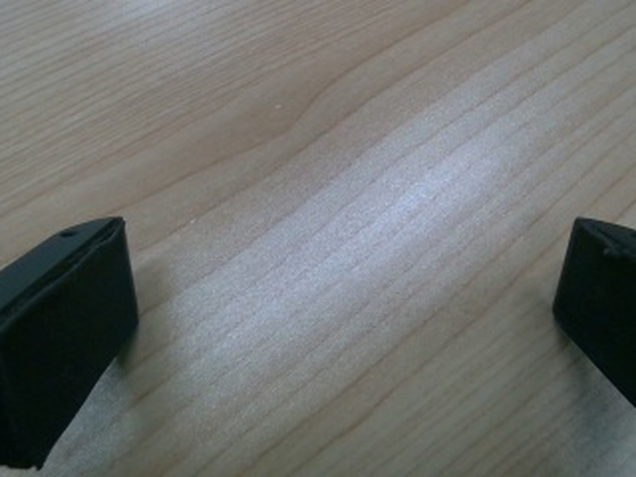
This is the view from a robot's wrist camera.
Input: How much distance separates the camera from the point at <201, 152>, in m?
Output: 0.113
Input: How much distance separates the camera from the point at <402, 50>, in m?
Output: 0.127
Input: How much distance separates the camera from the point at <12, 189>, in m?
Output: 0.108
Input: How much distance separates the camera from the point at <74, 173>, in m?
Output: 0.110
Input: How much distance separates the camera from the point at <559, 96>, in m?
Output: 0.121
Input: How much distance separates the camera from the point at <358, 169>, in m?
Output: 0.111
